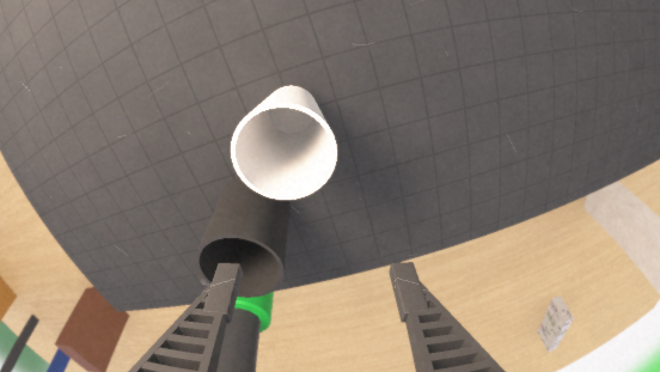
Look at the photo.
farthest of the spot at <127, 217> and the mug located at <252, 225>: The spot at <127, 217>
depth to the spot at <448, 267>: 149.8 centimetres
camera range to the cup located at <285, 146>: 26.5 centimetres
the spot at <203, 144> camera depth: 28.9 centimetres
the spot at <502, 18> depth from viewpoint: 23.8 centimetres
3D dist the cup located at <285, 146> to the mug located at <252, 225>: 7.4 centimetres
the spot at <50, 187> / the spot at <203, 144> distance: 26.0 centimetres
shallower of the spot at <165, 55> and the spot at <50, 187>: The spot at <165, 55>
